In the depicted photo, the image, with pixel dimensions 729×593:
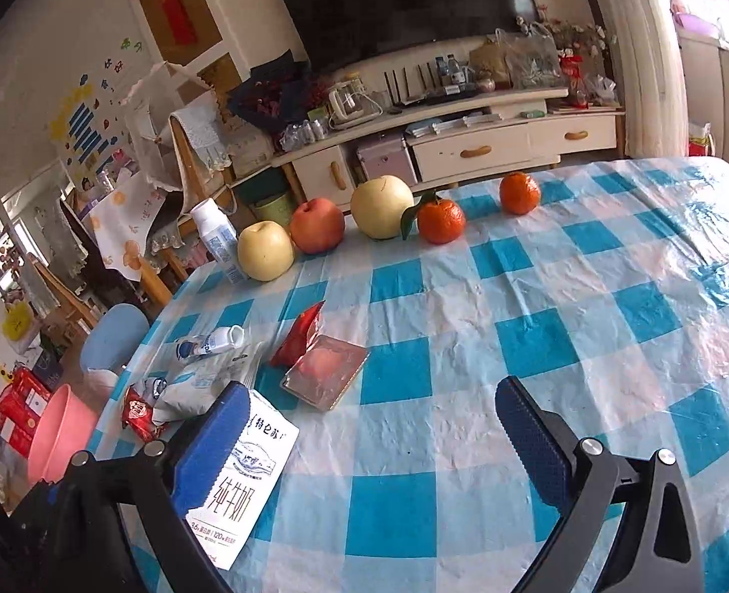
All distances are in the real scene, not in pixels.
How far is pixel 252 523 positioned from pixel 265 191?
5.205 ft

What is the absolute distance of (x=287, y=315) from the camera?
1.122 ft

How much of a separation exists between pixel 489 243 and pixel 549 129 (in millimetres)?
1262

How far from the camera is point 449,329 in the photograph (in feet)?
0.81

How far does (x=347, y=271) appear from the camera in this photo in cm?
36.5

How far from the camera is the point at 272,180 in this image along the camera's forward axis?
57.25 inches

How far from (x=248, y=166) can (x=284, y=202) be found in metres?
0.29

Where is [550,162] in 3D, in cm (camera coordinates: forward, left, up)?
(117.4, -88.6, 64.1)

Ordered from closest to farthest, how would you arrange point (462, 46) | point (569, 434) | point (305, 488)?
point (569, 434) → point (305, 488) → point (462, 46)

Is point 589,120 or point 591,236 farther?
point 589,120

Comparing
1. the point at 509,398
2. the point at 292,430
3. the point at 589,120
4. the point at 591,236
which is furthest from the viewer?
the point at 589,120

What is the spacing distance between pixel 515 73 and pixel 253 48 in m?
1.33

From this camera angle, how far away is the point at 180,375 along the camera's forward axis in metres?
0.29

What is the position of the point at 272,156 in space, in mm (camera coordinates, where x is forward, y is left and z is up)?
(1383, 463, 699)

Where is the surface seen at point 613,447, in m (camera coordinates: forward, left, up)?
(0.123, -0.151, -0.092)

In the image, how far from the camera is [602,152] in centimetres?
111.3

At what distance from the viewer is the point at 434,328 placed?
0.25 m

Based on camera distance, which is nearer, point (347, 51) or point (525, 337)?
point (525, 337)

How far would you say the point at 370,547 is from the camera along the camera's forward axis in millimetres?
138

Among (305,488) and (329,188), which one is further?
(329,188)

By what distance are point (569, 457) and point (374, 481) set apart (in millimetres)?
146

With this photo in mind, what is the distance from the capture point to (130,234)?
1.11 meters

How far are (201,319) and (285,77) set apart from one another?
1.35 metres
